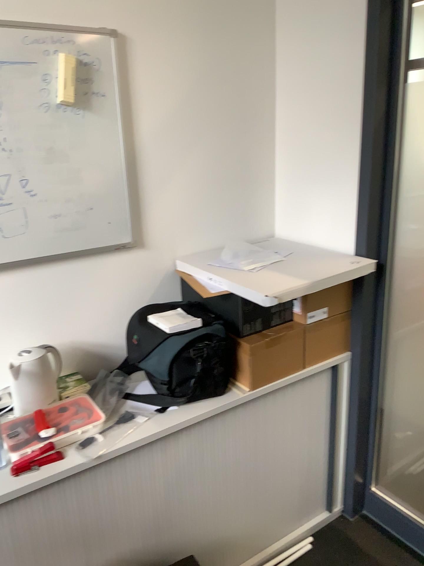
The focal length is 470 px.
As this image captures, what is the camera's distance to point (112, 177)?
1.59m

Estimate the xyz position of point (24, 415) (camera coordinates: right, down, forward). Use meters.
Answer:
(-0.56, 0.41, 1.40)

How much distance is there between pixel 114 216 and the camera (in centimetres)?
162

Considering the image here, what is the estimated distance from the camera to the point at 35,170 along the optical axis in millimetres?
1438

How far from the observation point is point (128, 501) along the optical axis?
142cm

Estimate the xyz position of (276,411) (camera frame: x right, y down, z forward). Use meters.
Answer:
(0.24, 0.49, 1.70)

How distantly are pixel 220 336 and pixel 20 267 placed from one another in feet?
2.23

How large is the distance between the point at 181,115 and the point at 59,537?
1407 mm

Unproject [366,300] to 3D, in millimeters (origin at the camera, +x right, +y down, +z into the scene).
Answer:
(582, 89, 1757)

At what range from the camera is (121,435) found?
1362mm

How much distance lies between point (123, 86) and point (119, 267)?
61cm

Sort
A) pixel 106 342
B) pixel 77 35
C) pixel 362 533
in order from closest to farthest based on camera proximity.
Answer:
pixel 77 35, pixel 106 342, pixel 362 533

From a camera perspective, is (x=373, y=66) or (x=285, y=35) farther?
(x=285, y=35)

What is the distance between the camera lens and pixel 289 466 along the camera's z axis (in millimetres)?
1819

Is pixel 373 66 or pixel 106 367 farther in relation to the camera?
pixel 106 367

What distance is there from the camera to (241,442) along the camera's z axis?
1637 millimetres

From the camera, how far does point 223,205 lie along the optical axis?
190 centimetres

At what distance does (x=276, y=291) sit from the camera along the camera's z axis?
1.43 metres

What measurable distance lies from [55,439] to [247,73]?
1.46 metres

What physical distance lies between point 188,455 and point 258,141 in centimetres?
124

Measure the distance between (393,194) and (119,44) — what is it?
3.50ft

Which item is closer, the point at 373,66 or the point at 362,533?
the point at 373,66

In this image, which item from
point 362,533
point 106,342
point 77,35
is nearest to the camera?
point 77,35
